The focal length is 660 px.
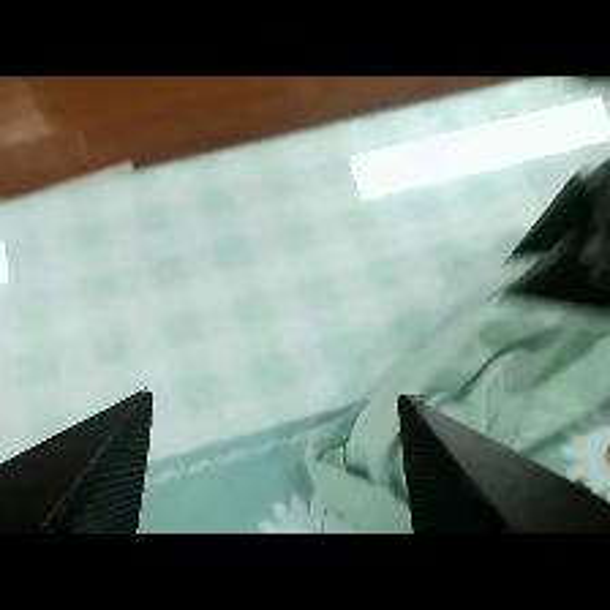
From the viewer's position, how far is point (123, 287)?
72.4 centimetres

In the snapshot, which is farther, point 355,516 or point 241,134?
point 241,134

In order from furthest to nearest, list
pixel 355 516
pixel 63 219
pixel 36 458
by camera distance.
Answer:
1. pixel 63 219
2. pixel 355 516
3. pixel 36 458

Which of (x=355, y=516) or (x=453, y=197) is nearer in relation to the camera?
(x=355, y=516)

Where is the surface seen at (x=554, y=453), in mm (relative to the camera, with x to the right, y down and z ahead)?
(259, 133, 627)

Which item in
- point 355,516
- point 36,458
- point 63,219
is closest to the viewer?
point 36,458

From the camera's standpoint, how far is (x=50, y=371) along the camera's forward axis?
0.679 meters

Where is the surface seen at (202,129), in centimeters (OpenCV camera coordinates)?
(-10.3, -23.6, 83.0)

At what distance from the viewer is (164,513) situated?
60.7cm

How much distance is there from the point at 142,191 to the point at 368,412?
37.7 centimetres

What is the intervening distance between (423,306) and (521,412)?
14.8cm

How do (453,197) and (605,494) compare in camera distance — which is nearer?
(605,494)

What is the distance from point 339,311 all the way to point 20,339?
13.46 inches

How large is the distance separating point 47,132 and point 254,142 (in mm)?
267

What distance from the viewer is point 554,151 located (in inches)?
31.58

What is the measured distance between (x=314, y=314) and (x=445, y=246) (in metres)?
0.174

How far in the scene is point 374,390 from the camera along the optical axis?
66.0 cm

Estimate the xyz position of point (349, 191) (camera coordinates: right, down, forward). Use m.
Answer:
(0.078, -0.147, 0.778)

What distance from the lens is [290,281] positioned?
0.724 m

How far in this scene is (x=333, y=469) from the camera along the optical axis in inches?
24.50

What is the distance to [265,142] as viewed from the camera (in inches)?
32.06

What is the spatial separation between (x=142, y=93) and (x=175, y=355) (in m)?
0.385

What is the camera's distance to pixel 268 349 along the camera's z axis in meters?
0.685
